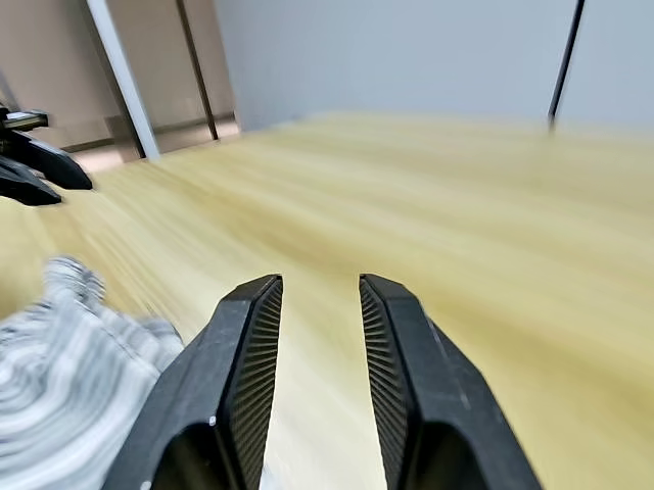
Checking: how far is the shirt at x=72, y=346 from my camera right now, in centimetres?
22 cm.

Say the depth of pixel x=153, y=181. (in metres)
Maybe 0.62 m.

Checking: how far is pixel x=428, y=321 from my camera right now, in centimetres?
7 cm from the camera.

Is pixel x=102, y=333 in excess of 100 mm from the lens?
yep

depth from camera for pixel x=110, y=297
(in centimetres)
29 cm.

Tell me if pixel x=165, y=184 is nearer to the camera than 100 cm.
yep

